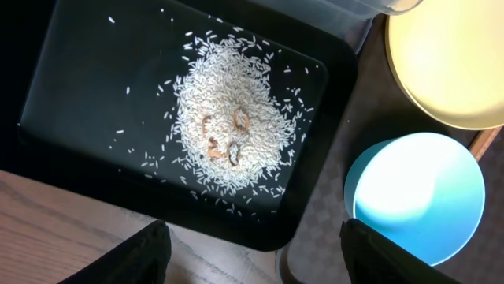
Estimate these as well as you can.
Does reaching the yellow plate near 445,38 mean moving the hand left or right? Right
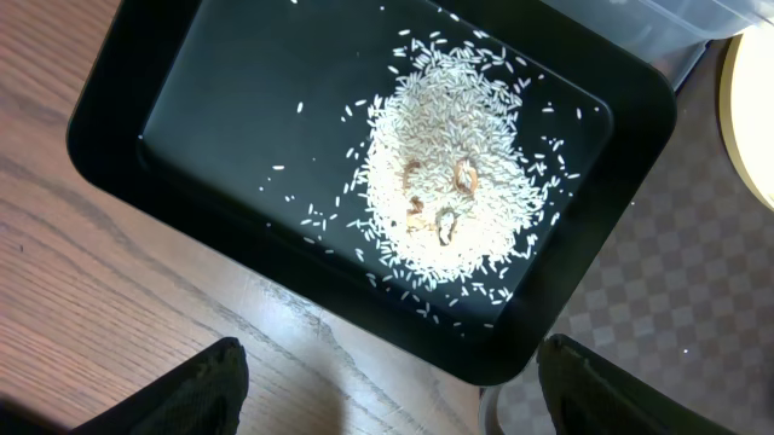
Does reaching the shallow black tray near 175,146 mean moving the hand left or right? Left
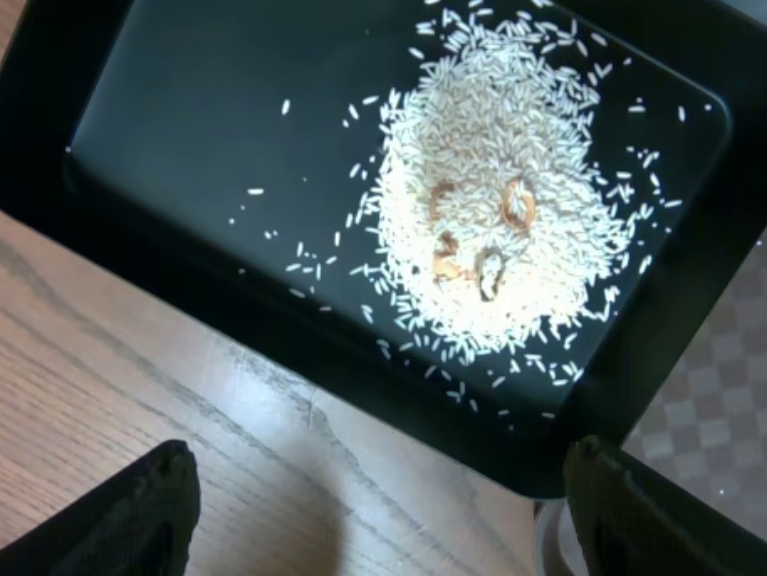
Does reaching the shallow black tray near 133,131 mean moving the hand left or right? Left
